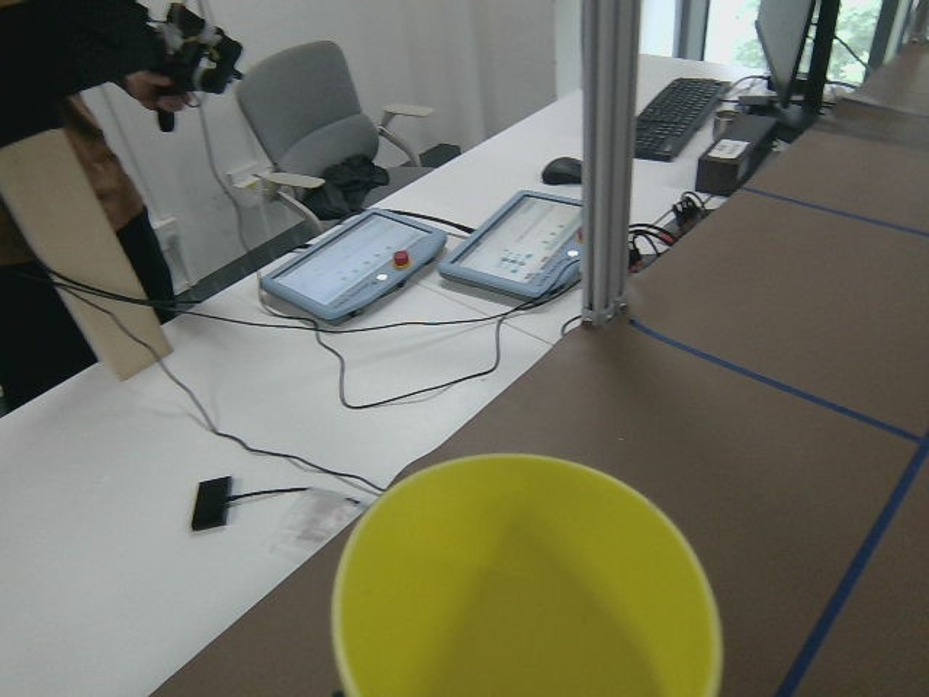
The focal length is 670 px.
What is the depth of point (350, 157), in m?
2.222
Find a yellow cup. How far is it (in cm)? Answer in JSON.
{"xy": [501, 574], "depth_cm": 18.2}
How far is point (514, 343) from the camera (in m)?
1.036
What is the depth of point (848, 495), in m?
0.637
